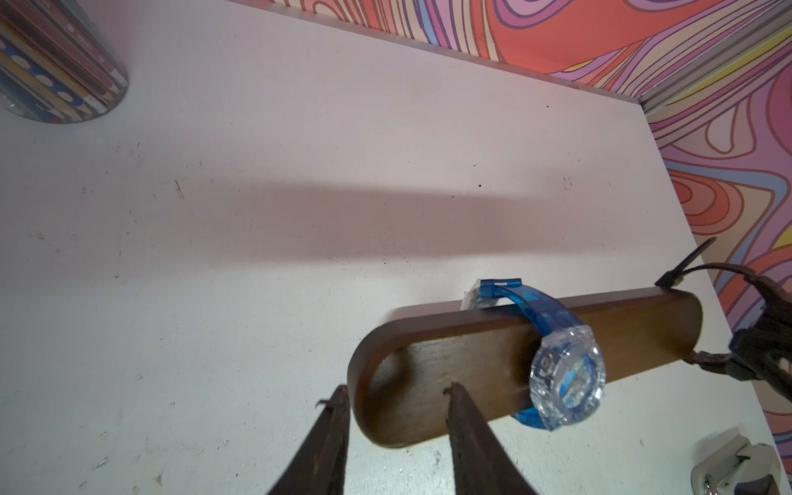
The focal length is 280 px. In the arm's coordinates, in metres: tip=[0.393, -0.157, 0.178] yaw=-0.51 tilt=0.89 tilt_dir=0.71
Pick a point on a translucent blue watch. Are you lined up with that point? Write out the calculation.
Translucent blue watch: pixel (567, 366)
Spot straight below the gripper: (323, 369)
Gap right in the picture ≈ 0.071 m
Gap up in the picture ≈ 0.009 m
Picture right, in the arm's axes = (cos(yaw), sin(yaw)) = (cos(-0.51), sin(-0.51)) = (0.873, -0.488)
Picture up, in the arm's axes = (-sin(yaw), cos(yaw)) = (0.488, 0.873)
Move = gap right × picture right + gap up × picture up = 0.071 × (0.873, -0.488) + 0.009 × (0.488, 0.873) = (0.066, -0.027) m
Goal = tip + move = (0.393, -0.157) + (0.066, -0.027) = (0.459, -0.184) m
Length of the move = √(0.066² + (-0.027)²) = 0.071 m
Lined up (within 0.02 m)? 0.071 ≥ 0.02, so no
